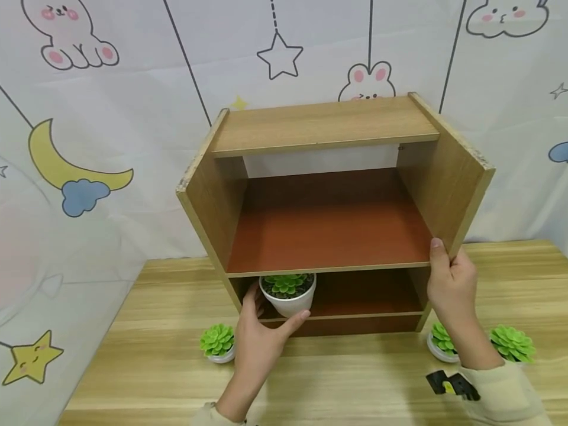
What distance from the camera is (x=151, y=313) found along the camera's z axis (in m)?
0.635

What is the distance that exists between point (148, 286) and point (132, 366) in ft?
0.634

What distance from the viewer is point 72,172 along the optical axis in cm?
57.0

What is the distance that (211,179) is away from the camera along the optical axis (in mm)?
385

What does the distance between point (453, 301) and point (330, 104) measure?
371 mm

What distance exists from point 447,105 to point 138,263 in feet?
2.510

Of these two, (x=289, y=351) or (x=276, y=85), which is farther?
(x=289, y=351)

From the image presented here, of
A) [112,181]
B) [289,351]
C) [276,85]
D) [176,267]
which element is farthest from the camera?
[176,267]

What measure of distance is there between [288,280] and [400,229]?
20.1cm

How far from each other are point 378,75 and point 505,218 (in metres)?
0.456

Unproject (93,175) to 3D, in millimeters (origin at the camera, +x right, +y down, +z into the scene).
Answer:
(-377, -83, 597)

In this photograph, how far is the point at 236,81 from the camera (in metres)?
0.468

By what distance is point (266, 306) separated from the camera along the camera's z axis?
505 millimetres

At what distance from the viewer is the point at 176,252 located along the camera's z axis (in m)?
0.769

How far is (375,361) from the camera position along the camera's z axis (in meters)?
0.504

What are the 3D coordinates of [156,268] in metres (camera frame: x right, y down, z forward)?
(-0.319, 0.156, 0.744)

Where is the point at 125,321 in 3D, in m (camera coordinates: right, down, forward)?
(-0.333, 0.255, 0.630)

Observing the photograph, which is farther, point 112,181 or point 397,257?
point 112,181

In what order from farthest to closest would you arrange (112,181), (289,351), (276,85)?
(112,181), (289,351), (276,85)

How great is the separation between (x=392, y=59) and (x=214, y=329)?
578 millimetres

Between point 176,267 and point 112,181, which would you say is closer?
point 112,181

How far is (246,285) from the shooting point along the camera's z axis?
1.546ft

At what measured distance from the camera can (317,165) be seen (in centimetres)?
56.4
